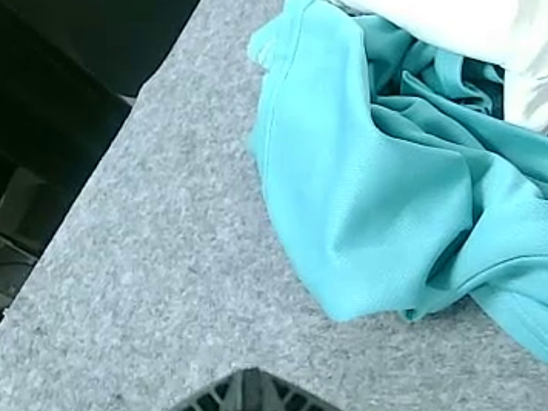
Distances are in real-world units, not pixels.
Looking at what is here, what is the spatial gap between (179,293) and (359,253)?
169 mm

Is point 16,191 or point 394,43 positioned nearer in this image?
point 394,43

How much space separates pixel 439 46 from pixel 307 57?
6.3cm

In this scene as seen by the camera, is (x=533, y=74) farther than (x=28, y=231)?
No

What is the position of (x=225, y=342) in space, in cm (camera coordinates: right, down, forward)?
(-2.4, 6.8, 34.2)

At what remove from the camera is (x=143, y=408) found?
0.350m

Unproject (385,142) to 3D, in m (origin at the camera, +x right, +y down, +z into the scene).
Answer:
(0.039, -0.022, 0.245)

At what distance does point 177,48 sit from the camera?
521 millimetres

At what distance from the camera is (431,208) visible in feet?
0.784

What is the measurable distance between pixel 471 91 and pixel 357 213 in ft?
0.276

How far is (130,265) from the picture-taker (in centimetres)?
42.1

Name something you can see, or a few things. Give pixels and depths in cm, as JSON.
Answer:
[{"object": "crumpled teal shirt", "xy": [428, 205], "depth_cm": 23.9}]

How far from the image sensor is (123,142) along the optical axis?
500mm

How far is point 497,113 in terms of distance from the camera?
289 mm

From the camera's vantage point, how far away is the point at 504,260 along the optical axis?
23.1 centimetres

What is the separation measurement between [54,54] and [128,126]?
581 mm

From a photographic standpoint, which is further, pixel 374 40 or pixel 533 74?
pixel 374 40

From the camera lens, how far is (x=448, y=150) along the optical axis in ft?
0.831
